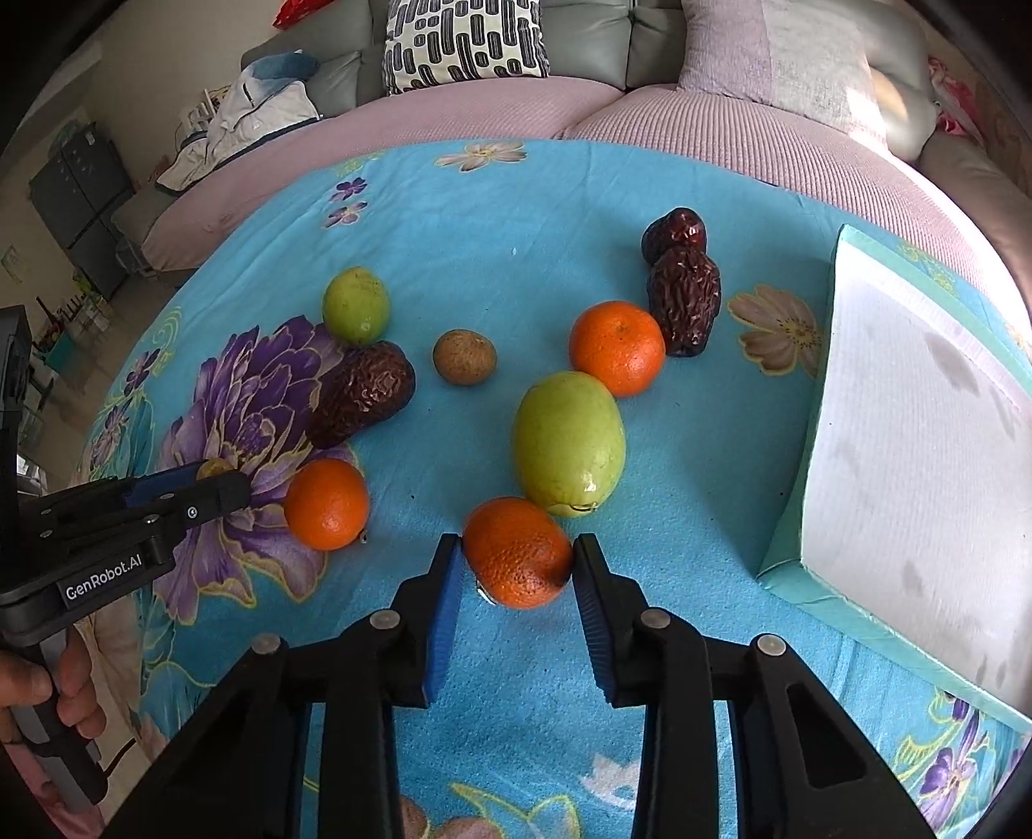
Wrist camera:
Would an on-camera flash light the orange near [520, 552] less strongly than the brown nut-like fruit near [465, 357]?
A: no
B: yes
-> A
Pushing the large green fruit near [568, 446] in a straight line until it touches the small green fruit near [357, 305]: which way does the large green fruit near [568, 446] travel in the camera's view, left or right?
A: left
B: right
-> A
With equal real widths, which would appear narrower in the image: the orange near [520, 552] or the small green fruit near [357, 305]?
A: the orange
B: the small green fruit
-> B
Which edge should a side-to-side scan start from, left or right, if the large green fruit near [568, 446] is meant to come after the small green fruit near [357, 305]?
A: left
B: right
-> A
